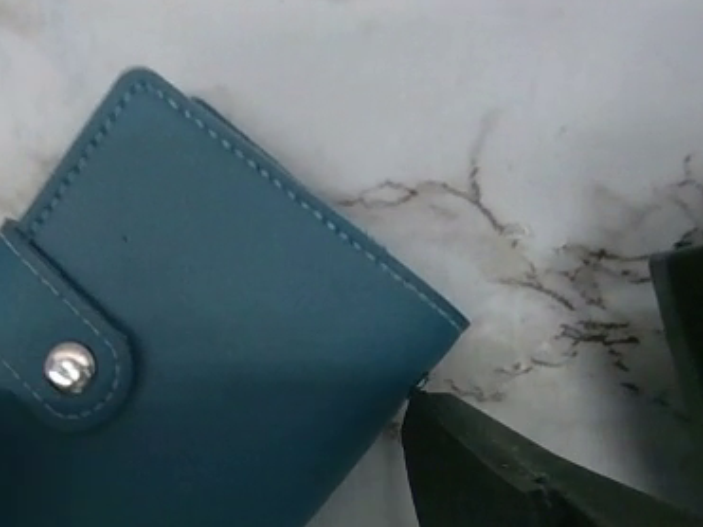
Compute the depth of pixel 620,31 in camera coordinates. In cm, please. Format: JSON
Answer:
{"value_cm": 17.7}
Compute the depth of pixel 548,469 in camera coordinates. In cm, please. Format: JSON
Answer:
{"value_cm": 10.8}
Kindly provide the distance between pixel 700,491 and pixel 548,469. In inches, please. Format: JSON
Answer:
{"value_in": 3.2}
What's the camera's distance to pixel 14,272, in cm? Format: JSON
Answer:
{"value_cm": 14.3}
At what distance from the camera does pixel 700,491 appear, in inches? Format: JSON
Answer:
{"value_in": 6.8}
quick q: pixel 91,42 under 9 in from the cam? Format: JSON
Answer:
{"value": true}
